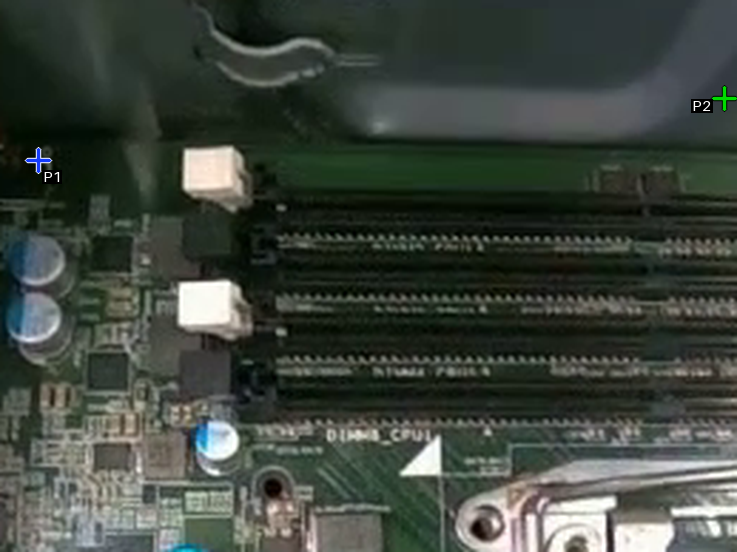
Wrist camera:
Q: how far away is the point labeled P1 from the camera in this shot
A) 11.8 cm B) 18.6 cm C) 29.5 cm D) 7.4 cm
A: B
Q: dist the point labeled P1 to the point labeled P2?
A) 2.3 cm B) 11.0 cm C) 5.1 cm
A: B
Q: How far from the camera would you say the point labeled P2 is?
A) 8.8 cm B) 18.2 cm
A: B
